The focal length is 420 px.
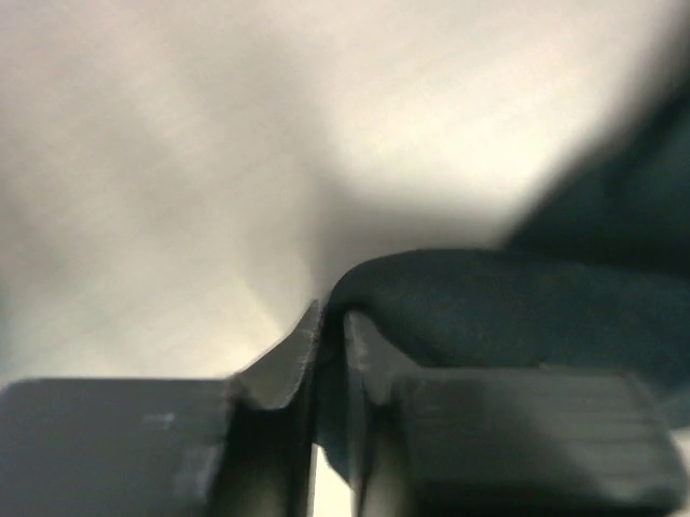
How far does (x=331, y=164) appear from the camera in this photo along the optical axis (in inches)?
8.60

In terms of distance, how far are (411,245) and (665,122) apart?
14.3cm

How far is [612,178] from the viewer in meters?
0.222

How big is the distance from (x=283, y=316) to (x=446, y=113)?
0.139m

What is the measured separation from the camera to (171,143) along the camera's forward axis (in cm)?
21.4

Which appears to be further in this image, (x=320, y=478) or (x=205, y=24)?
(x=320, y=478)

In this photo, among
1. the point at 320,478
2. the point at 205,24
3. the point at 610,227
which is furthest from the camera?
the point at 320,478

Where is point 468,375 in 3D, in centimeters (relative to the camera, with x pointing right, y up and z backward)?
(1.0, -1.0, -3.6)

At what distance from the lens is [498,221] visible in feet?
0.748

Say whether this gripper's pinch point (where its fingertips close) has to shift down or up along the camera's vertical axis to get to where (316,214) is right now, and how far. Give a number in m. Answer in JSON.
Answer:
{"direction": "up", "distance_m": 0.043}

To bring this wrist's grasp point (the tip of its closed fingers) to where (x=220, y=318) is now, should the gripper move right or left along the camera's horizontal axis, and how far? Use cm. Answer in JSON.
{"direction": "left", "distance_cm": 6.8}

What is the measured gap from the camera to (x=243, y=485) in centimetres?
4.8

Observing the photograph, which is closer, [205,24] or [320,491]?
[205,24]

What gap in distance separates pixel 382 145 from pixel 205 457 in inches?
7.83

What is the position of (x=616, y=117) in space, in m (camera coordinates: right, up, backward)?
(0.139, 0.073, -0.215)

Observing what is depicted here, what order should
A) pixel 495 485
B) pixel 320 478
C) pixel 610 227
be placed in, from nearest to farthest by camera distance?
pixel 495 485
pixel 610 227
pixel 320 478

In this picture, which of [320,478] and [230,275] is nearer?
[230,275]

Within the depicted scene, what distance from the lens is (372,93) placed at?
21.0 cm

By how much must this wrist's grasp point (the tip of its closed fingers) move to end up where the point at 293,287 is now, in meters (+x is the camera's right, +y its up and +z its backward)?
(-0.026, 0.004, -0.086)

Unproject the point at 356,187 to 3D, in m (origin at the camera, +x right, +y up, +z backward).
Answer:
(0.005, 0.038, -0.222)

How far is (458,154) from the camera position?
0.218 metres

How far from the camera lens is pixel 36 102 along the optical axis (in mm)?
207

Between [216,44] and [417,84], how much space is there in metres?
0.100

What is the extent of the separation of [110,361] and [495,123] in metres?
0.252

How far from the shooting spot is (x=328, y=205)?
0.224m

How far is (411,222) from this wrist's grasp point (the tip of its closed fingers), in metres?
0.095

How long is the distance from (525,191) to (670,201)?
7.4cm
